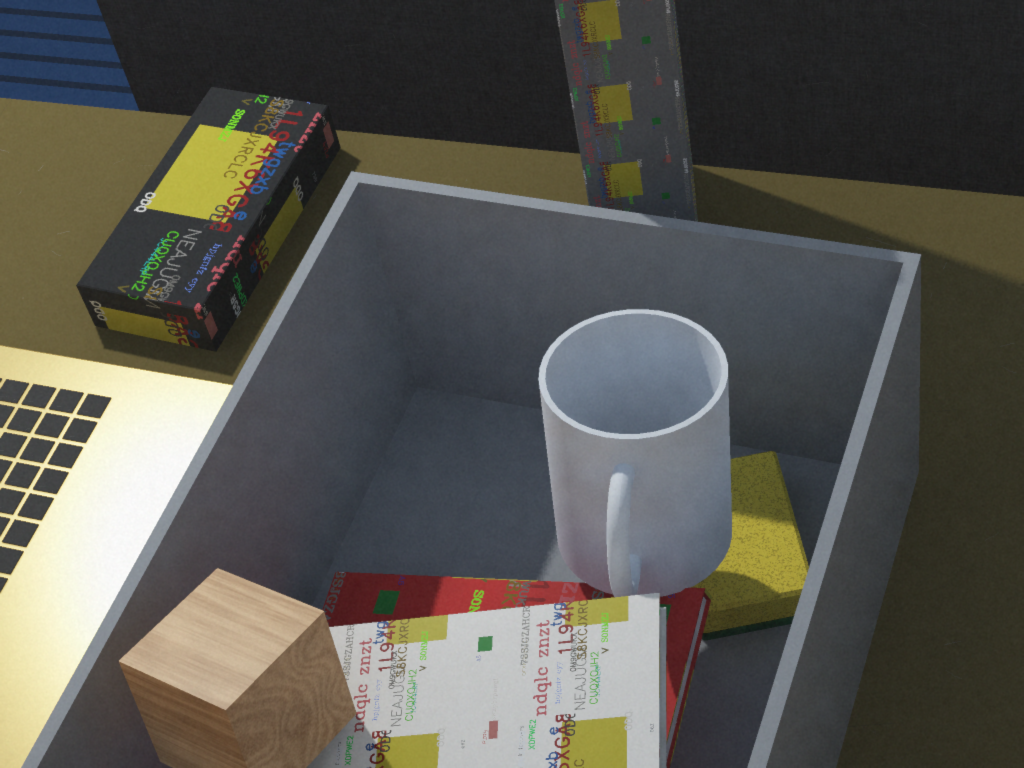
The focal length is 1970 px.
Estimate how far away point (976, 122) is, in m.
1.471
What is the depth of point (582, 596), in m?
0.961
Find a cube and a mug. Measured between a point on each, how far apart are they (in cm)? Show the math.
Cube: at (239, 679), depth ≈ 81.0 cm
Mug: at (643, 471), depth ≈ 87.7 cm
Gap across the image ≈ 18.9 cm
Depth gap = 87.7 − 81.0 = 6.7 cm
Straight-line distance = √(gap across the image² + depth gap²) = √(18.9² + 6.7²) = 20.1 cm
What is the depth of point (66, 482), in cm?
113.6
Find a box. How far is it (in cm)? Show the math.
Location: (210, 218)
Opposite edges: (150, 177), (275, 254)
Size in pixels = √((275 − 150)² + (254 − 177)²) = 147 px
Actual size ≈ 9.6 cm
Depth = focal length × actual size / size in pixels = 1970 × 9.6 / 147 = 128.7 cm
